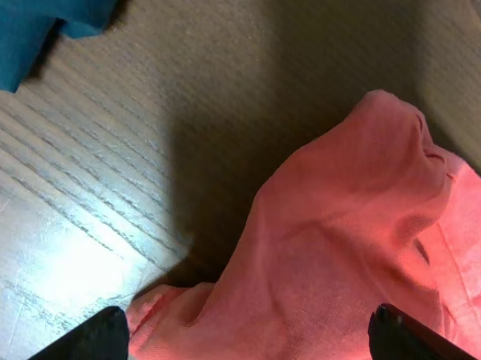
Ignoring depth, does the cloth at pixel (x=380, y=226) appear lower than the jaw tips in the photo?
No
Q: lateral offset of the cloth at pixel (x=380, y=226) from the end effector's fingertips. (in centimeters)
Right by 5.6 cm
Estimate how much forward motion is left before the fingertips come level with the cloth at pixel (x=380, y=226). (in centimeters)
5.9 cm
